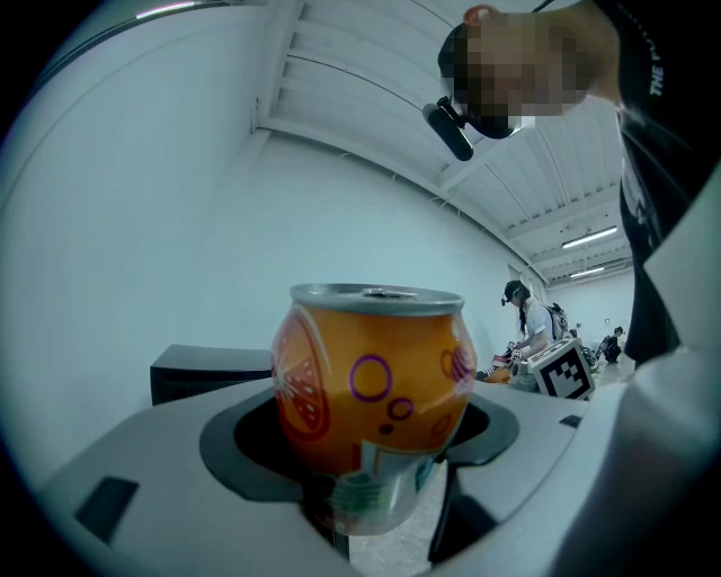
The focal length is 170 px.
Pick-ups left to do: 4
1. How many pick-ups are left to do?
There are 4 pick-ups left to do.
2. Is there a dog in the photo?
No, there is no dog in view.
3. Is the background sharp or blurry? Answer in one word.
Blurry
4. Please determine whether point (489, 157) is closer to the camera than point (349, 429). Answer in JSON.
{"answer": false}
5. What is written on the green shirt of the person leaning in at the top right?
The shirt is black rather than green, and the lettering that can be read on it says "THE FUT".
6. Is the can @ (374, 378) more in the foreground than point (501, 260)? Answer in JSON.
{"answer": true}
